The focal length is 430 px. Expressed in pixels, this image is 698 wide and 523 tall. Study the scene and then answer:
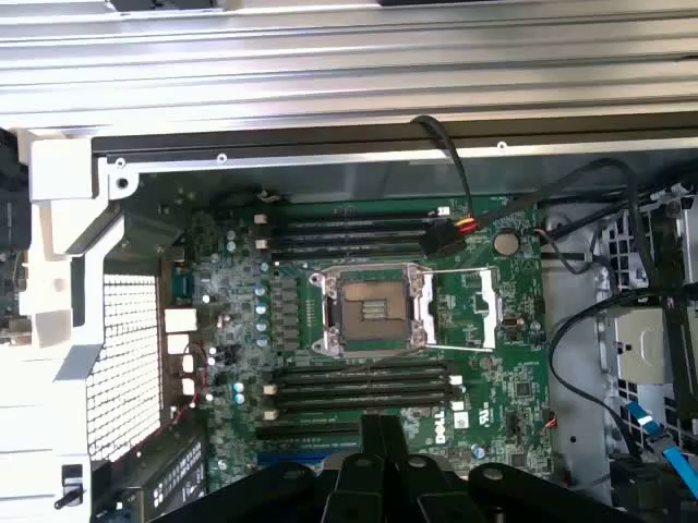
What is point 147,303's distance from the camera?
30.7cm

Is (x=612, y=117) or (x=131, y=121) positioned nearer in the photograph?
(x=612, y=117)

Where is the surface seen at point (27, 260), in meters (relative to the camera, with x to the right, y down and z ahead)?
(-0.263, -0.005, 0.348)

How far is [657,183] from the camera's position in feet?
1.051

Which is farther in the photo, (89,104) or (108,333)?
(89,104)

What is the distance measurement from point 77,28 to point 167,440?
368mm

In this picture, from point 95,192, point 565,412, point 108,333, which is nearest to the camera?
point 95,192

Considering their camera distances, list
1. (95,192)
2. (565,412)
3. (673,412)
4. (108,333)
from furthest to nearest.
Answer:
(565,412), (673,412), (108,333), (95,192)

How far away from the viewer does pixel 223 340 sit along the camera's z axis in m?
0.357

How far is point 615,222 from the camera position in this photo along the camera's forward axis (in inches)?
14.14

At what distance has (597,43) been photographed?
1.268 ft

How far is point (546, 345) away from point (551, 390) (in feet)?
0.132

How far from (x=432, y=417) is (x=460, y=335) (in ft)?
0.239

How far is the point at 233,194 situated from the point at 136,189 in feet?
0.356

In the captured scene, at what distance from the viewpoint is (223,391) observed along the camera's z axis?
355mm

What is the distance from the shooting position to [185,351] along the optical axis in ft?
1.087

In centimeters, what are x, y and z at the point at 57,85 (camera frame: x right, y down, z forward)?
(-26.2, -16.3, 38.2)

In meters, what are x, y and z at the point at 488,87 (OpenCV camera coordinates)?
(0.126, -0.161, 0.384)

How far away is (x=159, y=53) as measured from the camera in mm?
383

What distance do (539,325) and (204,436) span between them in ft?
0.961

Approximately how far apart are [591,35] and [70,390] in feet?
1.585

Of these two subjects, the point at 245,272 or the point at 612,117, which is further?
the point at 245,272

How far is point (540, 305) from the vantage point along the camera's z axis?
0.359 metres
